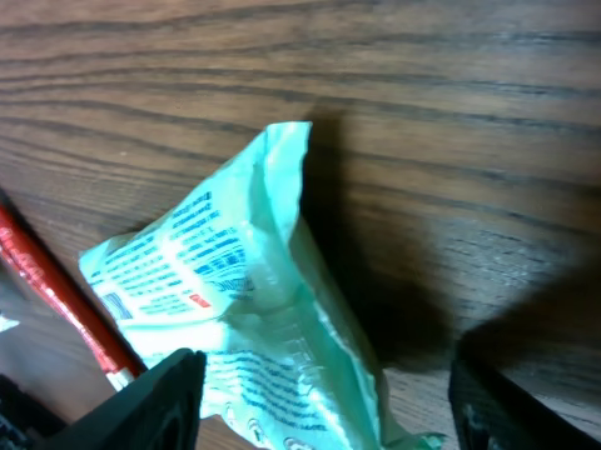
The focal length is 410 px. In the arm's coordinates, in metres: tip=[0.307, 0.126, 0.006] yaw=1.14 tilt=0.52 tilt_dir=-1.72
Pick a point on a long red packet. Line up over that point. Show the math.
Long red packet: at (16, 249)
Where the gripper would land: (328, 372)
Error right in the image ≈ -0.178 m
Error up in the image ≈ -0.034 m (measured parallel to the ground, though from here the point appears above the landing spot)
Image right, in the arm's axes = (cos(yaw), sin(yaw)) = (cos(1.14), sin(1.14)) = (0.418, 0.909)
Image up, in the arm's axes = (-sin(yaw), cos(yaw)) = (-0.909, 0.418)
Move = error right × image right + error up × image up = -0.178 × (0.418, 0.909) + (-0.034) × (-0.909, 0.418) = (-0.043, -0.176) m
New position = tip + move = (0.307, 0.126) + (-0.043, -0.176) = (0.264, -0.050) m
Length of the move = √((-0.043)² + (-0.176)²) = 0.181 m
Lined up already (within 0.02 m)? 0.181 ≥ 0.02, so no
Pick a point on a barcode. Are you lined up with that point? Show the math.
Barcode: at (120, 311)
Where the gripper would land: (328, 372)
Error right in the image ≈ -0.086 m
Error up in the image ≈ -0.024 m (measured parallel to the ground, though from here the point appears above the landing spot)
Image right, in the arm's axes = (cos(yaw), sin(yaw)) = (cos(1.14), sin(1.14)) = (0.418, 0.909)
Image up, in the arm's axes = (-sin(yaw), cos(yaw)) = (-0.909, 0.418)
Move = error right × image right + error up × image up = -0.086 × (0.418, 0.909) + (-0.024) × (-0.909, 0.418) = (-0.014, -0.088) m
New position = tip + move = (0.307, 0.126) + (-0.014, -0.088) = (0.293, 0.038) m
Length of the move = √((-0.014)² + (-0.088)²) = 0.089 m
Lined up (within 0.02 m)? 0.089 ≥ 0.02, so no
